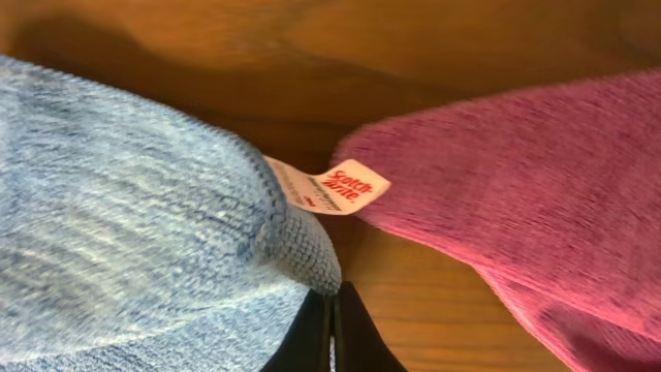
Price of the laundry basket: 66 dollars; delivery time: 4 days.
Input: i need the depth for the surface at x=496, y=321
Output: The camera is 14.0 cm from the surface at x=496, y=321.
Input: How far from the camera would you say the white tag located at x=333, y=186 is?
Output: It's about 12.9 cm away.
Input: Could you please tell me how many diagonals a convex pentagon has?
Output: A convex pentagon has five diagonals.
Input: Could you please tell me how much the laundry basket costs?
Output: The laundry basket costs 66 dollars.
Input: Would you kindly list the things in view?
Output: Blue cloth, red cloth, white tag, gripper tips
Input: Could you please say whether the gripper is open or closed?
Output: It looks closed
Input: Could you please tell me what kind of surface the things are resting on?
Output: A brown wooden surface
